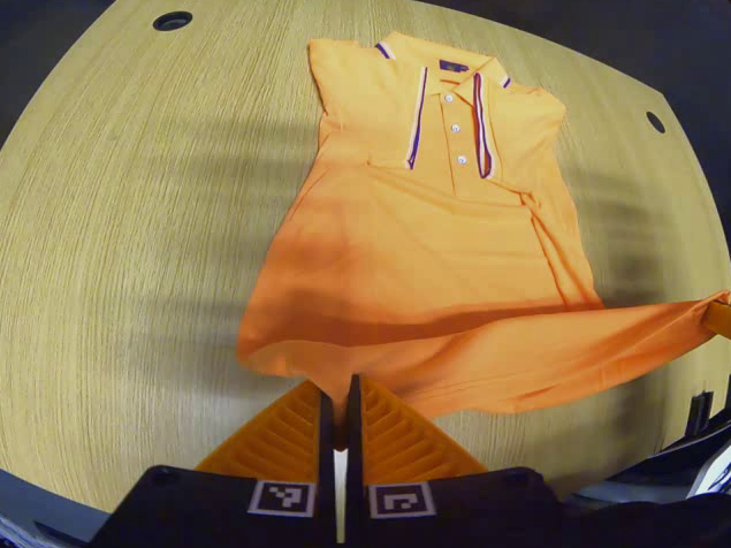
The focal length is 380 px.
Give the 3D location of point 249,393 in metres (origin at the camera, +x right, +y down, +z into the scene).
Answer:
(-0.085, 0.104, 0.254)

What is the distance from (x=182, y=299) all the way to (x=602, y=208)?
0.487m

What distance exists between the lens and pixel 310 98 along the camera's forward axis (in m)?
0.346

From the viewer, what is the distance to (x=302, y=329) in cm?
27.3

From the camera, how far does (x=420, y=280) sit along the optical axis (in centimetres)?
30.5

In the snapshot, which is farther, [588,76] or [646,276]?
[588,76]

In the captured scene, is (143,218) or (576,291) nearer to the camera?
(143,218)

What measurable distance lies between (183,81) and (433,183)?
30.7 centimetres

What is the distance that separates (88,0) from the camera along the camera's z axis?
319 mm

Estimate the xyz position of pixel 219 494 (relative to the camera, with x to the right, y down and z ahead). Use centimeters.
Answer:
(-3.2, 6.1, 6.7)

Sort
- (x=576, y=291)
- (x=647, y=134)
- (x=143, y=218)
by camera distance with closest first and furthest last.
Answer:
(x=143, y=218) → (x=576, y=291) → (x=647, y=134)

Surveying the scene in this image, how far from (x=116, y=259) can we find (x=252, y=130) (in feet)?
0.619

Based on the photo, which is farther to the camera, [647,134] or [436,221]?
[647,134]

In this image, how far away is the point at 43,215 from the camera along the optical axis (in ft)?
0.805

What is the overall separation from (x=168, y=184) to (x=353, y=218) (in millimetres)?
171

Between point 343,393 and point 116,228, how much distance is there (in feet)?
0.835

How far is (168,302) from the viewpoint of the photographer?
25.9cm

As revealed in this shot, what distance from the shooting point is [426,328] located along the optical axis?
295mm

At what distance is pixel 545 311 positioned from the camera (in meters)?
0.329

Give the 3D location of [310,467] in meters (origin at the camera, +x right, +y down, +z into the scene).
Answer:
(-0.015, 0.065, 0.093)

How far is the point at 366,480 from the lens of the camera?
3.41 inches

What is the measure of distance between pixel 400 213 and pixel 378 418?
0.225 meters

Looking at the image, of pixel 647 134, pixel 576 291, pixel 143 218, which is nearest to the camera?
pixel 143 218
